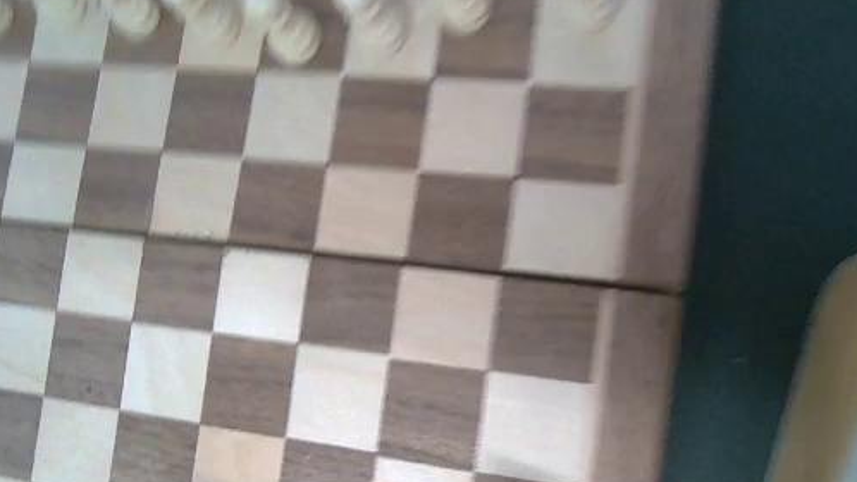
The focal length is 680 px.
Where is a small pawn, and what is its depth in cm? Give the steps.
Location: (360, 2)
Endpoints: (355, 27), (388, 0)
Size in the image = √((388 - 355)² + (27 - 0)²) = 43 px
Actual size ≈ 1.3 cm
Depth = focal length · actual size / size in the image = 680 · 1.3 / 43 = 20.6 cm
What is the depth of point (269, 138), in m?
0.22
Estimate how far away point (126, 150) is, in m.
0.23
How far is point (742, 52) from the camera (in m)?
0.22
